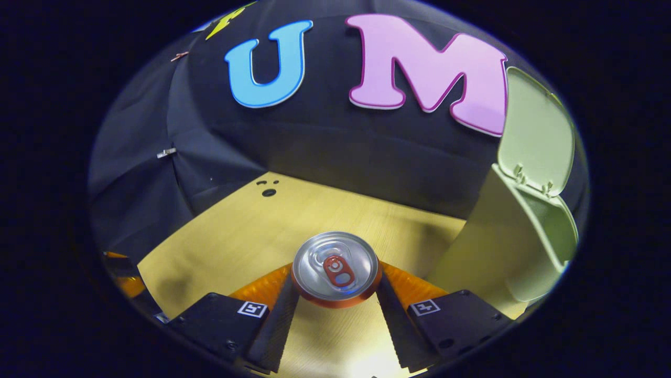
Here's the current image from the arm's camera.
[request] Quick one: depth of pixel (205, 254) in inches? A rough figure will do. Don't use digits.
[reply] Twelve inches.
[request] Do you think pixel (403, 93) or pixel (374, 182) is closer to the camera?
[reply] Pixel (403, 93).
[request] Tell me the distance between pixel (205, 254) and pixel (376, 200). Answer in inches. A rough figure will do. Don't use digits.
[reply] Twenty-one inches.
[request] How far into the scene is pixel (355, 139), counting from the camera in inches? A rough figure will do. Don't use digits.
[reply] Fifteen inches.
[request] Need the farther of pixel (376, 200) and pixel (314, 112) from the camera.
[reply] Pixel (376, 200).
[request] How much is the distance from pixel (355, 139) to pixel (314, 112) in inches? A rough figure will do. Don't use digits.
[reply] Five inches.
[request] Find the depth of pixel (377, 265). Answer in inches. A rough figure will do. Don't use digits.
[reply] Four inches.
